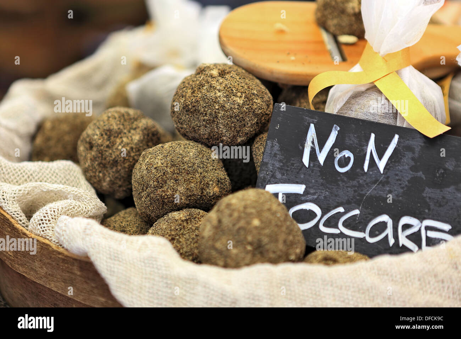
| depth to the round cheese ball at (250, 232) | 17.4 in |
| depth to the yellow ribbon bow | 20.4 in |
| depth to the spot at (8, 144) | 24.5 in |
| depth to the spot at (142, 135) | 22.3 in |
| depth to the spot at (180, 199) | 20.1 in |
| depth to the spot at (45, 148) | 25.2 in |
